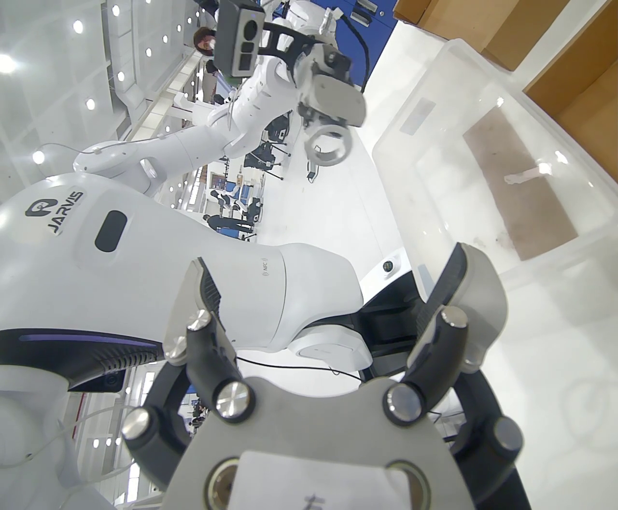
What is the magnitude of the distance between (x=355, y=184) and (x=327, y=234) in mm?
526

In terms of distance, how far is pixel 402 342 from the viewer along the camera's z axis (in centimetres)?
83.6

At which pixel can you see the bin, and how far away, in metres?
(415, 158), 0.443 metres

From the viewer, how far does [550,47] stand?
0.855 feet

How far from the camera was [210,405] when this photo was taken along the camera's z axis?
6.3cm

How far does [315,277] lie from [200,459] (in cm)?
42.5

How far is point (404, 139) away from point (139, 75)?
609.4 centimetres

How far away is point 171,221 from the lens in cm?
36.8

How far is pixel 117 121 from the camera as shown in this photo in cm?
395.0

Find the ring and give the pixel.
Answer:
(327, 145)

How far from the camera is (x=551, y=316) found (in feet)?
0.798

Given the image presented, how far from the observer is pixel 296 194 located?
3.024 m

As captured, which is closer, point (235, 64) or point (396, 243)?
point (235, 64)

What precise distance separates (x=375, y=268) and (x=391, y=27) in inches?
50.26

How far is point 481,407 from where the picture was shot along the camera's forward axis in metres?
0.064

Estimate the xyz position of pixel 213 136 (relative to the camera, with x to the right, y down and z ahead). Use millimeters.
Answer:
(-201, -210, 438)

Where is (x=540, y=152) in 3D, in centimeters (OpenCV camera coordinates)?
(26.8, -11.2, 26.9)

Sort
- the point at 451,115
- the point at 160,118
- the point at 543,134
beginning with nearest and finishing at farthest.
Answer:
the point at 543,134, the point at 451,115, the point at 160,118

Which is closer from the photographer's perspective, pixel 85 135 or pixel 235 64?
pixel 235 64
